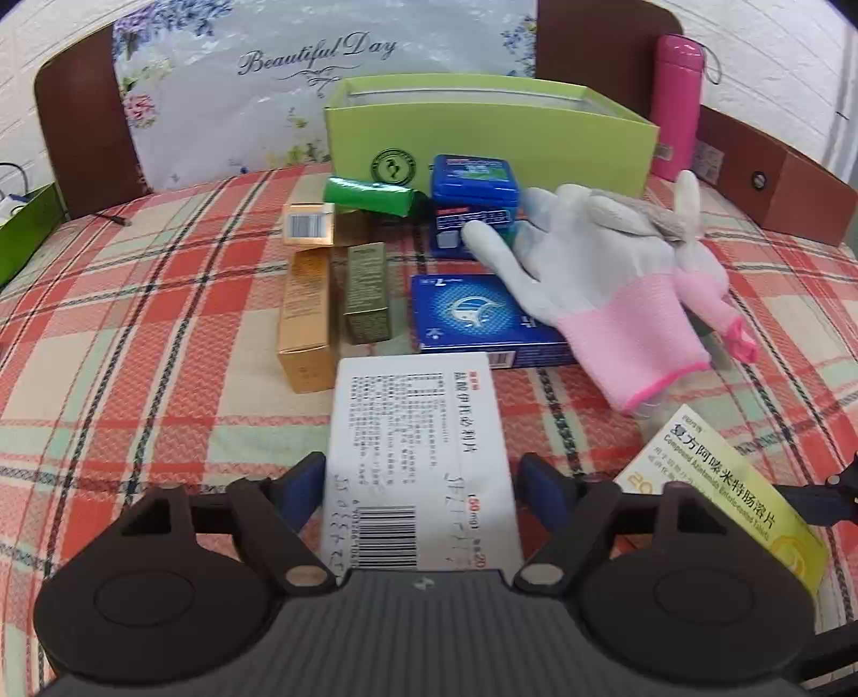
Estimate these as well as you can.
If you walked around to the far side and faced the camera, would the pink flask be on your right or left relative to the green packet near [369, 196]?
left
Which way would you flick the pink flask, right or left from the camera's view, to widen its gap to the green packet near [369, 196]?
right
